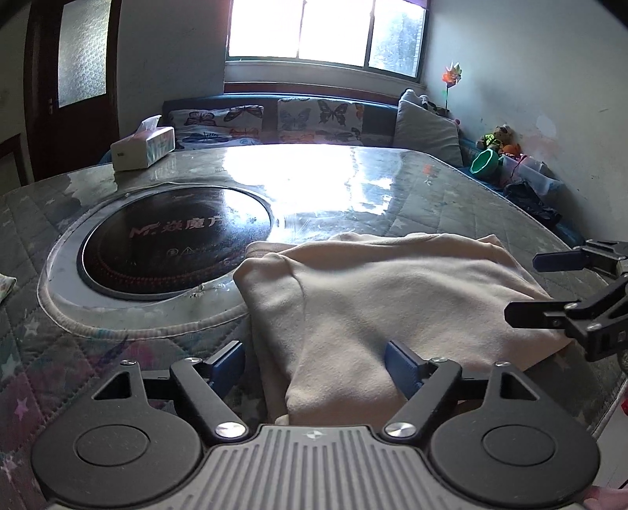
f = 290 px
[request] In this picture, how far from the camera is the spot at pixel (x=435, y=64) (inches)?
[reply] Roughly 89.6 inches.
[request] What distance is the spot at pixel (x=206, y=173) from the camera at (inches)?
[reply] The camera is 16.8 inches from the spot at pixel (x=206, y=173).
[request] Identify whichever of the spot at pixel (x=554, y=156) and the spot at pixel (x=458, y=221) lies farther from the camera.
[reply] Looks like the spot at pixel (x=554, y=156).
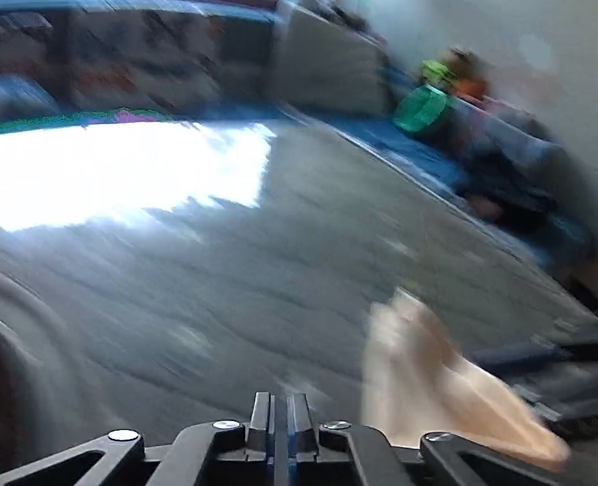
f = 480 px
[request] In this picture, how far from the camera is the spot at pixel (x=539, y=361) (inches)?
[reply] Roughly 10.3 inches.
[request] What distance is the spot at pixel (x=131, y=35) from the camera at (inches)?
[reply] The camera is 62.3 inches from the spot at pixel (x=131, y=35).
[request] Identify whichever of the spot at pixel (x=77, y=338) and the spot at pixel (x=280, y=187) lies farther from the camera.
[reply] Looks like the spot at pixel (x=280, y=187).
